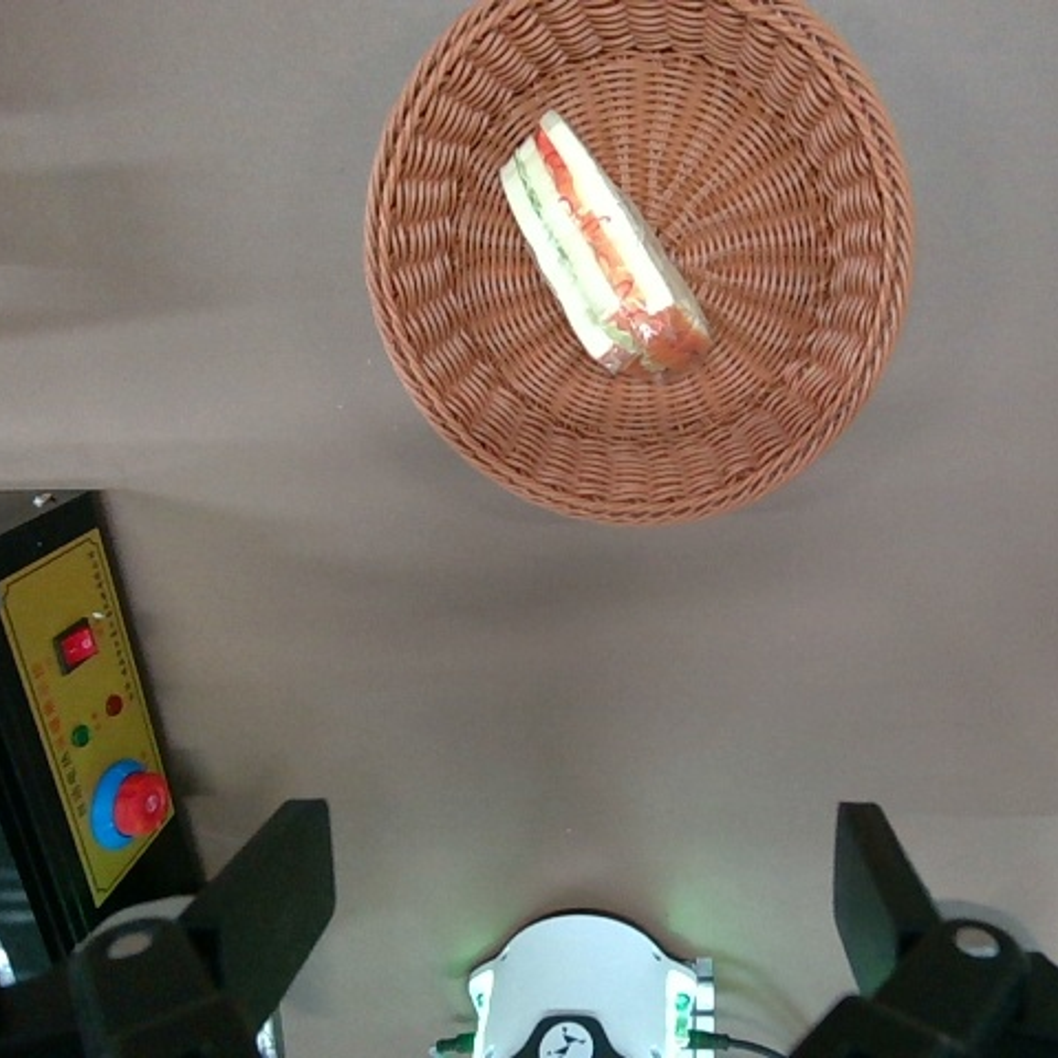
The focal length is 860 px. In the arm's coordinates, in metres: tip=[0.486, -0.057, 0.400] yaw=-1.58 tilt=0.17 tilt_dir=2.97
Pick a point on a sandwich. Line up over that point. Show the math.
Sandwich: at (602, 245)
Spot straight below the gripper: (647, 417)
Gap right in the picture ≈ -0.018 m
Gap up in the picture ≈ 0.102 m
Picture right, in the arm's axes = (cos(yaw), sin(yaw)) = (cos(-1.58), sin(-1.58)) = (-0.009, -1.000)
Picture up, in the arm's axes = (-sin(yaw), cos(yaw)) = (1.000, -0.009)
Move = gap right × picture right + gap up × picture up = -0.018 × (-0.009, -1.000) + 0.102 × (1.000, -0.009) = (0.102, 0.017) m
New position = tip + move = (0.486, -0.057) + (0.102, 0.017) = (0.588, -0.040) m
Length of the move = √(0.102² + 0.017²) = 0.103 m
Lined up already (within 0.02 m)? 0.103 ≥ 0.02, so no
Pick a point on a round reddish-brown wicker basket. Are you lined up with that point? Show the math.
Round reddish-brown wicker basket: at (790, 375)
Spot straight below the gripper: (647, 417)
Gap right in the picture ≈ 0.086 m
Gap up in the picture ≈ 0.027 m
Picture right, in the arm's axes = (cos(yaw), sin(yaw)) = (cos(-1.58), sin(-1.58)) = (-0.009, -1.000)
Picture up, in the arm's axes = (-sin(yaw), cos(yaw)) = (1.000, -0.009)
Move = gap right × picture right + gap up × picture up = 0.086 × (-0.009, -1.000) + 0.027 × (1.000, -0.009) = (0.026, -0.086) m
New position = tip + move = (0.486, -0.057) + (0.026, -0.086) = (0.512, -0.143) m
Length of the move = √(0.026² + (-0.086)²) = 0.090 m
Lined up (within 0.02 m)? 0.090 ≥ 0.02, so no
